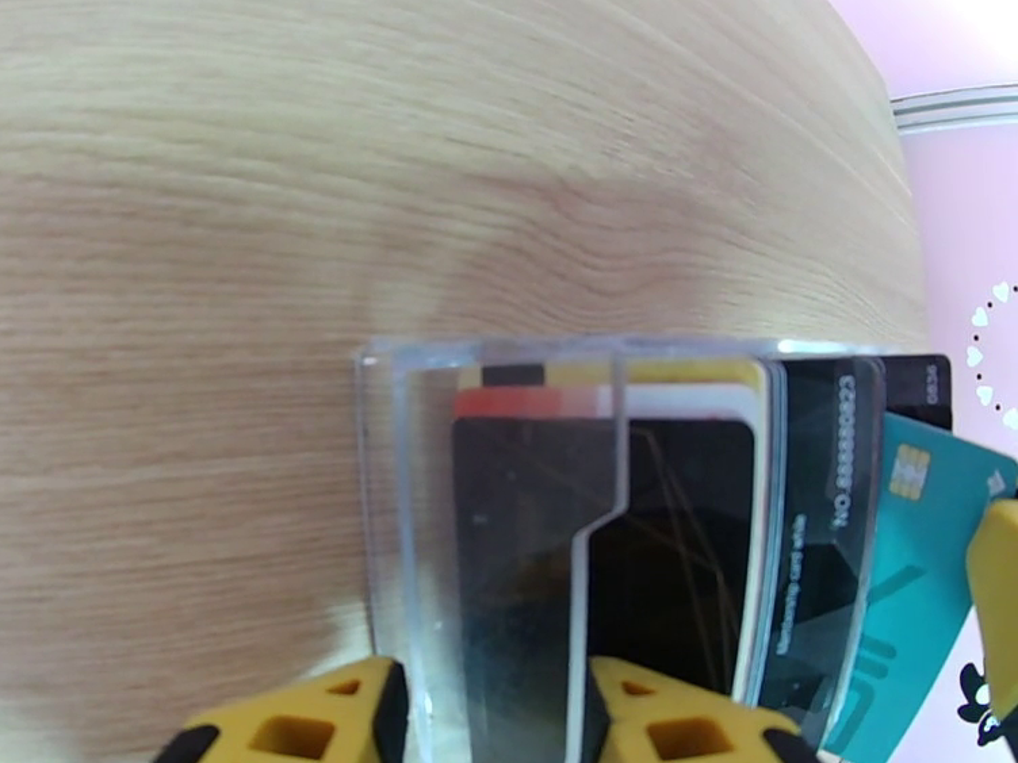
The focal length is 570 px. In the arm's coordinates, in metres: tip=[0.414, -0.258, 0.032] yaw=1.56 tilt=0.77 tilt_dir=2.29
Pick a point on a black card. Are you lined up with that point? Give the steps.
Black card: pixel (835, 394)
Where the gripper would land if lowered vertically: (453, 655)
Error right in the picture ~ 0.045 m
Error up in the picture ~ 0.050 m
Picture right, in the arm's axes = (cos(yaw), sin(yaw)) = (cos(1.56), sin(1.56)) = (0.011, 1.000)
Picture up, in the arm's axes = (-sin(yaw), cos(yaw)) = (-1.000, 0.011)
Move = error right * picture right + error up * picture up = 0.045 * (0.011, 1.000) + 0.050 * (-1.000, 0.011) = (-0.050, 0.046) m
Goal = tip + move = (0.414, -0.258) + (-0.050, 0.046) = (0.364, -0.212) m
Distance to move = sqrt((-0.050)**2 + 0.046**2) = 0.068 m
Lined up (within 0.02 m)? 0.068 >= 0.02, so no
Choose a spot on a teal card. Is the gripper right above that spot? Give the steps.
Teal card: pixel (941, 479)
Where the gripper would land if lowered vertically: (453, 655)
Error right in the picture ~ 0.079 m
Error up in the picture ~ 0.032 m
Picture right, in the arm's axes = (cos(yaw), sin(yaw)) = (cos(1.56), sin(1.56)) = (0.011, 1.000)
Picture up, in the arm's axes = (-sin(yaw), cos(yaw)) = (-1.000, 0.011)
Move = error right * picture right + error up * picture up = 0.079 * (0.011, 1.000) + 0.032 * (-1.000, 0.011) = (-0.031, 0.079) m
Goal = tip + move = (0.414, -0.258) + (-0.031, 0.079) = (0.383, -0.179) m
Distance to move = sqrt((-0.031)**2 + 0.079**2) = 0.085 m
Lined up (within 0.02 m)? 0.085 >= 0.02, so no
